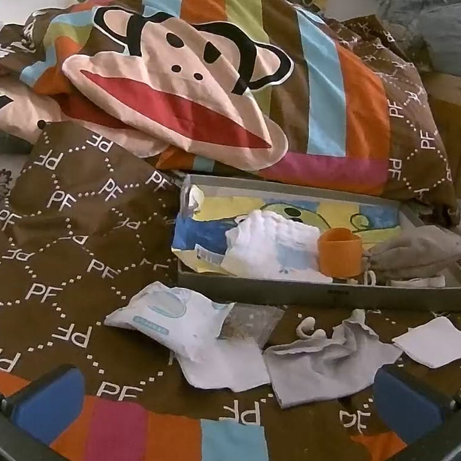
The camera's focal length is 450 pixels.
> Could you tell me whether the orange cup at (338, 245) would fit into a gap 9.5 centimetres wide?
Yes
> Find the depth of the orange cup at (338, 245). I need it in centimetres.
About 51.1 centimetres
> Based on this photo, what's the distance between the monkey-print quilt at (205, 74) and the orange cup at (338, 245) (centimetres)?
About 37.0 centimetres
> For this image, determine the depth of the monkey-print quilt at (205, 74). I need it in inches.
About 26.9 inches
